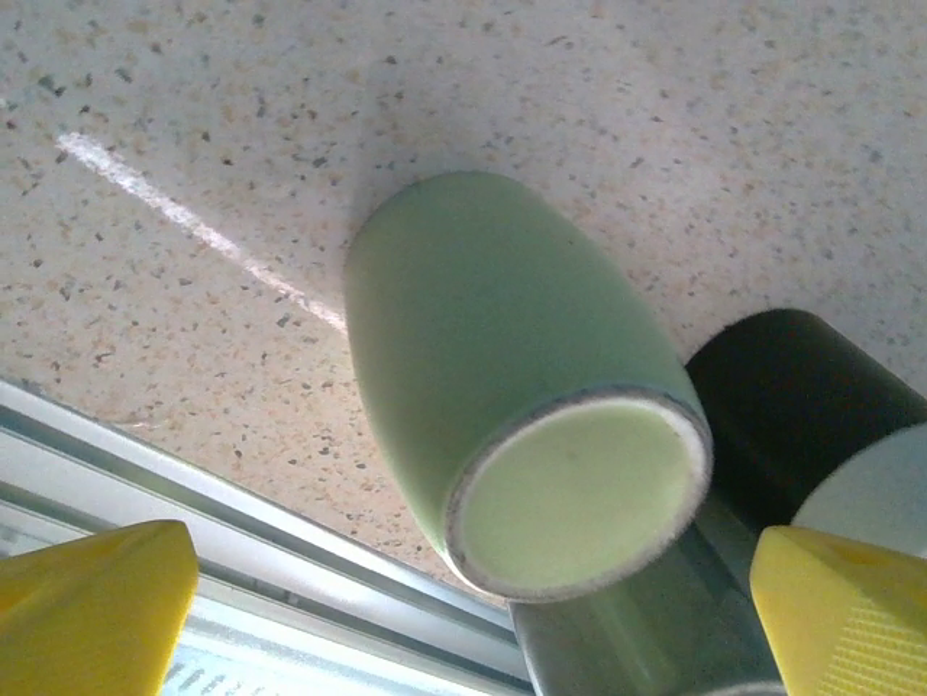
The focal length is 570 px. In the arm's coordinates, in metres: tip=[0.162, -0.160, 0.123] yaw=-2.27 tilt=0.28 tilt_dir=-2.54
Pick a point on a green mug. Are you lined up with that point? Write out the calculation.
Green mug: at (536, 413)
Going straight down, the gripper lands at: (454, 502)
Error right in the image ≈ 0.015 m
Error up in the image ≈ 0.016 m
Image right, in the arm's axes = (cos(yaw), sin(yaw)) = (cos(-2.27), sin(-2.27)) = (-0.644, -0.765)
Image up, in the arm's axes = (-sin(yaw), cos(yaw)) = (0.765, -0.644)
Move = error right · image right + error up · image up = 0.015 · (-0.644, -0.765) + 0.016 · (0.765, -0.644) = (0.003, -0.022) m
Target = tip + move = (0.162, -0.160) + (0.003, -0.022) = (0.165, -0.182) m
Length of the move = √(0.003² + (-0.022)²) = 0.022 m
Lined up (within 0.02 m)? 0.022 ≥ 0.02, so no
